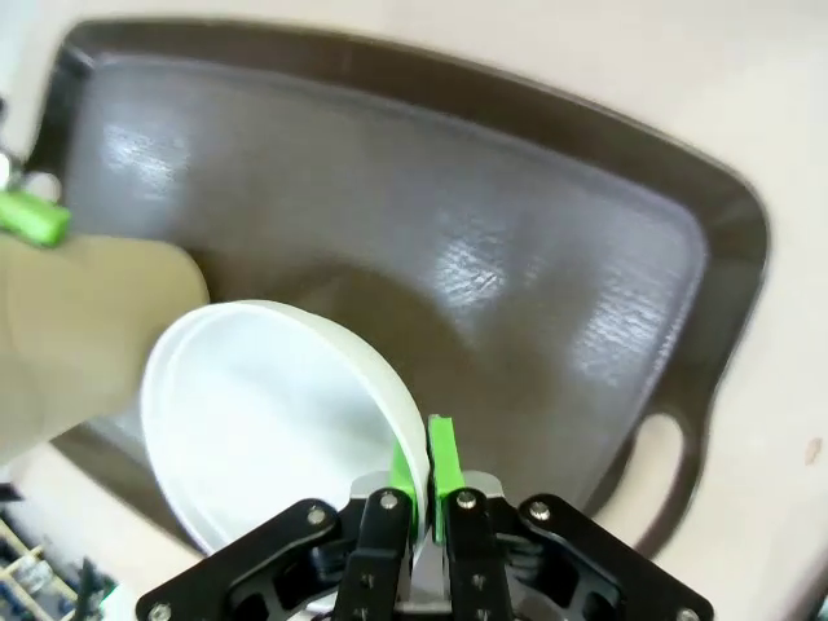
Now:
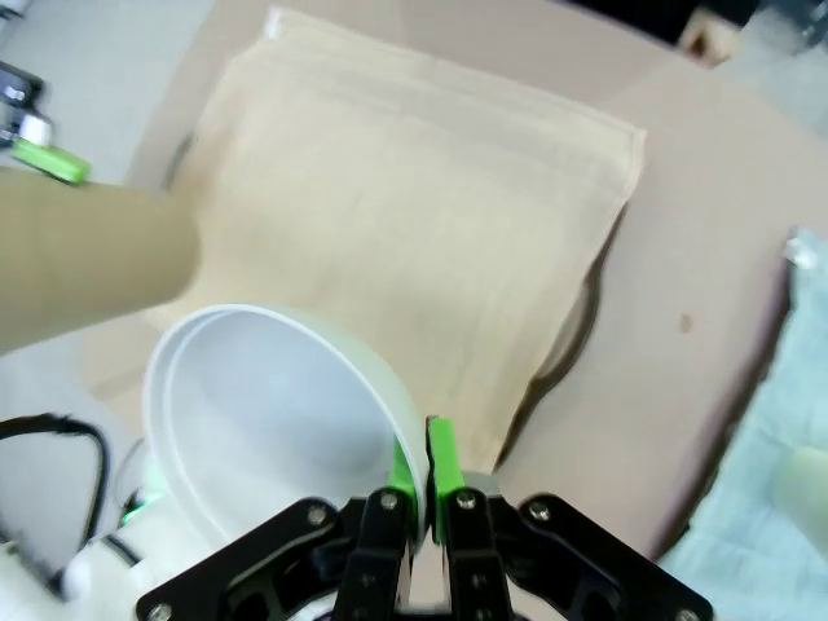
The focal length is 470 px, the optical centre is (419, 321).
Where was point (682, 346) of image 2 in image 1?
[804, 482]
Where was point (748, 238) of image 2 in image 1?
out of view
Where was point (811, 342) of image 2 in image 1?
out of view
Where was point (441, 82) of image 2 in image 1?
[376, 16]
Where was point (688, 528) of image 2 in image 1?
out of view
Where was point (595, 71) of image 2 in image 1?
out of view
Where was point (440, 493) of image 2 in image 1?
on the gripper
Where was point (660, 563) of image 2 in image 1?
out of view
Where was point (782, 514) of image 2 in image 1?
out of view
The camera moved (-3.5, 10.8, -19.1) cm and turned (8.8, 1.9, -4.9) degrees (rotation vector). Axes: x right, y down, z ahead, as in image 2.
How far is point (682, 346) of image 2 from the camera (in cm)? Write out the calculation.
Match in image 1: (804, 482)
Lens distortion: too large to triangulate
Estimated depth ≈ 35.9 cm
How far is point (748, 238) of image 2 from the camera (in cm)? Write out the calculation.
Match in image 1: out of view, so can't triangulate
Estimated depth ≈ 34.2 cm
